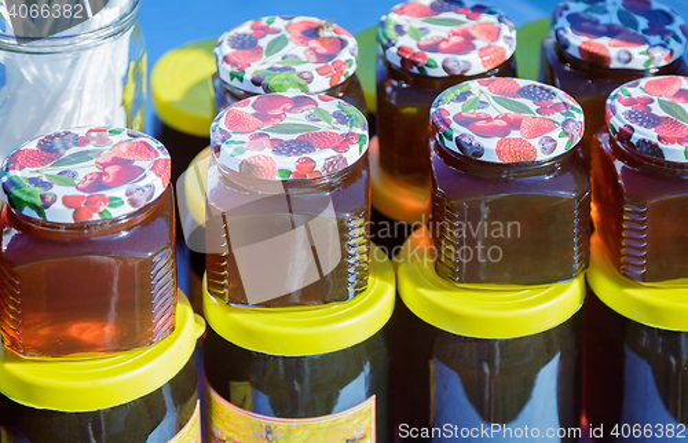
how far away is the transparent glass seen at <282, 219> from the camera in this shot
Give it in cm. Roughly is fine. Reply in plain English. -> The transparent glass seen at <282, 219> lies at roughly 60cm from the camera.
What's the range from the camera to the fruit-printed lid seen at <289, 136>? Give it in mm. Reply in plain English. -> Measured from the camera, the fruit-printed lid seen at <289, 136> is 615mm away.
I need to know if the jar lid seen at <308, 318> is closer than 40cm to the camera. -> No.
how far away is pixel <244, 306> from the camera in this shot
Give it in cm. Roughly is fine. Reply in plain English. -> From where the picture was taken, pixel <244, 306> is about 63cm away.
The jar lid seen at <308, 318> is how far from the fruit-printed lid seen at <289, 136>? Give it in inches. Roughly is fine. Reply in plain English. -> The segment joining the fruit-printed lid seen at <289, 136> and the jar lid seen at <308, 318> has a length of 3in.
